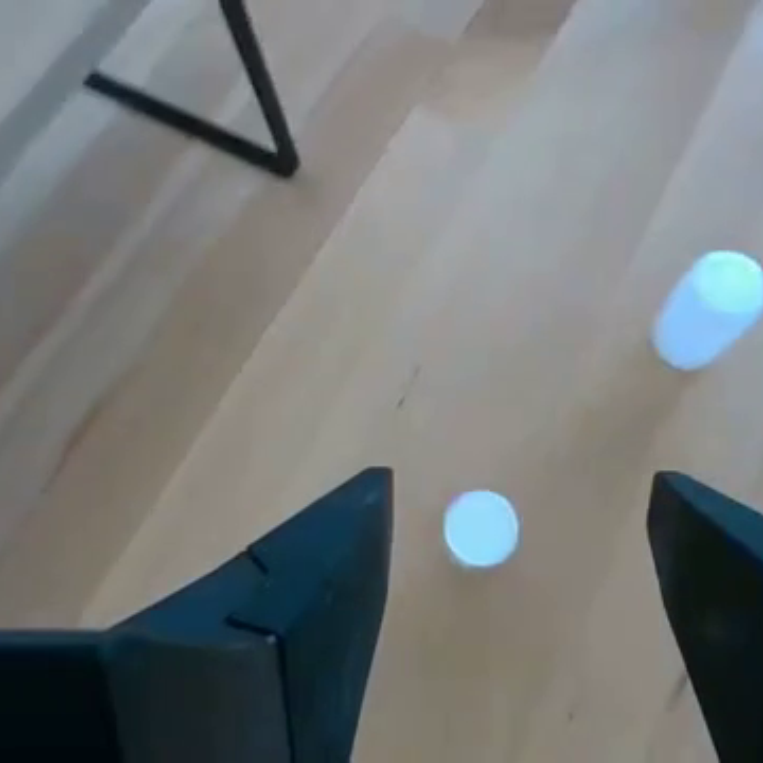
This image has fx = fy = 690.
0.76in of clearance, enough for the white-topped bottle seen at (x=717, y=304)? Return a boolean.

false

